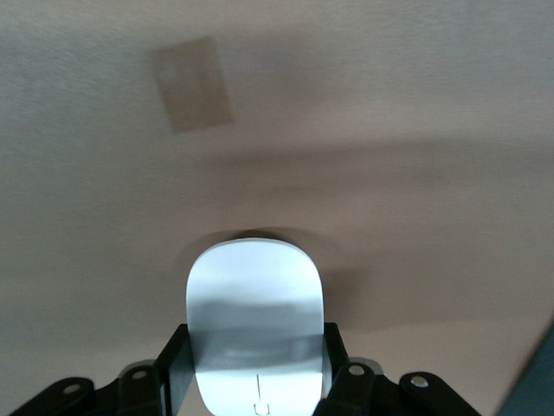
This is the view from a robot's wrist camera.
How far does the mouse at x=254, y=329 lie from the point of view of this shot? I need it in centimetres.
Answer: It's 14.7 cm away.
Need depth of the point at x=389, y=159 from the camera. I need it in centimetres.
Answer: Depth: 13.2 cm.
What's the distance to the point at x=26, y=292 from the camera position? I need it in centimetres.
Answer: Looks like 16.0 cm.
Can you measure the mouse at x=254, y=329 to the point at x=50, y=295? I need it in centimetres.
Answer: The distance is about 10.2 cm.
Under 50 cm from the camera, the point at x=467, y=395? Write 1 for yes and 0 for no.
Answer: 1
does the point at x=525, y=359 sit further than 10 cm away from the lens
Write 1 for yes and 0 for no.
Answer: 1
